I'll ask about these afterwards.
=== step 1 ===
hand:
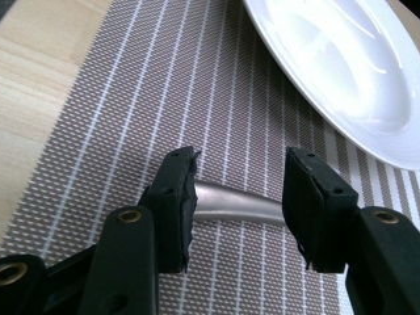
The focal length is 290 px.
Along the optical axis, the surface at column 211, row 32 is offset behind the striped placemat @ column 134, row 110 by 0.048 metres.
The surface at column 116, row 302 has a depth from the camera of 0.049 metres.
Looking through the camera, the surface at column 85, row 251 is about 0.066 metres away.
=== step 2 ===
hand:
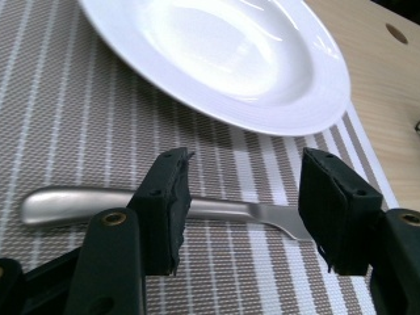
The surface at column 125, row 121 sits 0.164 metres from the camera.
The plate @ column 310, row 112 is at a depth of 0.188 metres.
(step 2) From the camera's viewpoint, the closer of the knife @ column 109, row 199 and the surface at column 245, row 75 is the knife @ column 109, row 199.
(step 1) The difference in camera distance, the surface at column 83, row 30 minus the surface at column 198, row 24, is -0.042 metres.
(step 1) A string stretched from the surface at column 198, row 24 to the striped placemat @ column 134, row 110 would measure 0.080 metres.
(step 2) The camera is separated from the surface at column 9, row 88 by 0.146 metres.
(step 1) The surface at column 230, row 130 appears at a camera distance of 0.154 metres.
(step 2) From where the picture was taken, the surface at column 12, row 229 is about 0.117 metres away.
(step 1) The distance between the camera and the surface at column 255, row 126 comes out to 0.164 metres.
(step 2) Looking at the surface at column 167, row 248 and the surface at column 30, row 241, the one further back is the surface at column 30, row 241.
